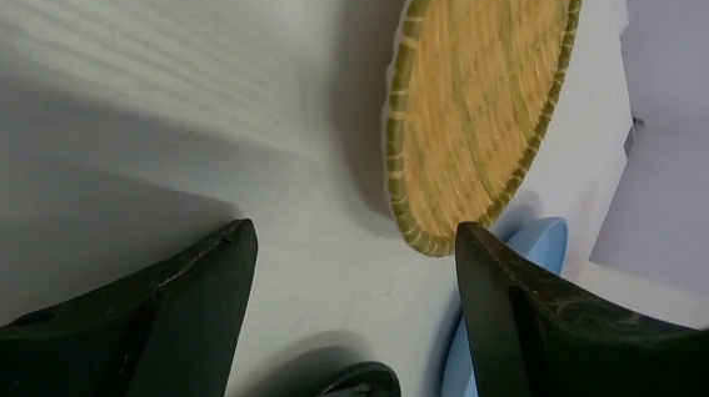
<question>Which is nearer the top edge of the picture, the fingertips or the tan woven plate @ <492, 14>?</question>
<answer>the tan woven plate @ <492, 14></answer>
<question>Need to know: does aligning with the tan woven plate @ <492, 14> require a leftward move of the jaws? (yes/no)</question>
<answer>no</answer>
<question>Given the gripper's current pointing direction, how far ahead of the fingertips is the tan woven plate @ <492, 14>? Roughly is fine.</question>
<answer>about 4 in</answer>
